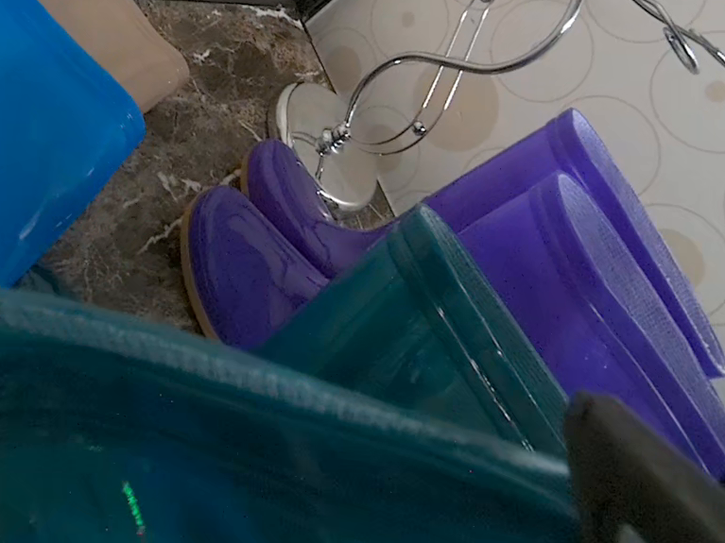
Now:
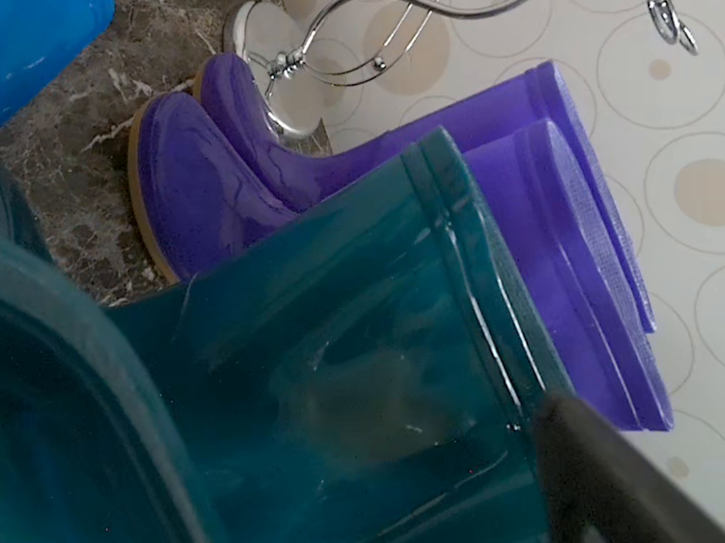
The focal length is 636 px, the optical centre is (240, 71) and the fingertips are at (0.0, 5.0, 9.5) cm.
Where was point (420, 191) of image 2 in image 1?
[404, 272]
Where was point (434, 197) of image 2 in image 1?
[418, 277]
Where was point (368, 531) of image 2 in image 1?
out of view
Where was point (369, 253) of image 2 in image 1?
[371, 330]
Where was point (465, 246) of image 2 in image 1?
[456, 321]
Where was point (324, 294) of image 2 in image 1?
[343, 367]
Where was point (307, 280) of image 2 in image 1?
[325, 356]
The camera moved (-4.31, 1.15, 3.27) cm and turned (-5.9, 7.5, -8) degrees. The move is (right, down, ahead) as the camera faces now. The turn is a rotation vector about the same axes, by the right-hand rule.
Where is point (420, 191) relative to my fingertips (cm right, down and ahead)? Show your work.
Match in image 1: (404, 272)
Lens distortion: small
Corrected for the turn = (404, 272) rotated by (5.9, -7.5, 8) degrees = (291, 213)
Disparity in x = 291 - 420 = -129 px
Pixels from centre = 291 - 240 = 51 px
Depth = (focal length * move right - pixels from centre * move ahead) / disparity = (636 * (-4.31) - 51 * 3.27) / (-129) = (-2741.16 - 166.77) / (-129) = -2907.93 / (-129) = 22.5 cm
Right of the camera ~ 6.4 cm
Down from the camera ~ 4.0 cm
Offset = (right, down, depth) - fingertips = (6.4, 4.0, 22.5) - (0.0, 5.0, 9.5) = (6.4, -1.0, 13.0) cm
Is that point where the fingertips would close? no
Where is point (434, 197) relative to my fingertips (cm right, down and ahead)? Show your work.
Match in image 1: (418, 277)
Lens distortion: small
Corrected for the turn = (418, 277) rotated by (5.9, -7.5, 8) degrees = (303, 219)
Disparity in x = 303 - 434 = -131 px
Pixels from centre = 303 - 240 = 63 px
Depth = (focal length * move right - pixels from centre * move ahead) / disparity = (636 * (-4.31) - 63 * 3.27) / (-131) = (-2741.16 - 206.01) / (-131) = -2947.17 / (-131) = 22.5 cm
Right of the camera ~ 6.9 cm
Down from the camera ~ 4.2 cm
Offset = (right, down, depth) - fingertips = (6.9, 4.2, 22.5) - (0.0, 5.0, 9.5) = (6.9, -0.8, 13.0) cm
Is that point where the fingertips would close? no
